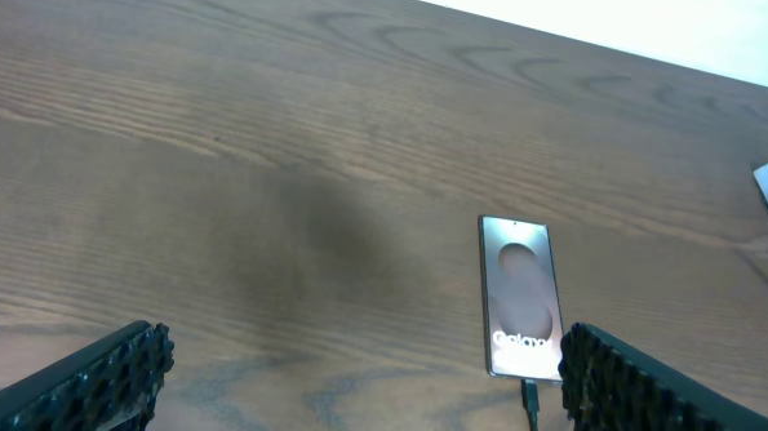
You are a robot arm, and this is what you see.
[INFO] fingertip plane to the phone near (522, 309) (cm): 24
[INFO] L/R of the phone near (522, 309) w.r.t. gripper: right
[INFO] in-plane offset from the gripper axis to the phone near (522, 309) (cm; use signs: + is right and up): (15, -20)
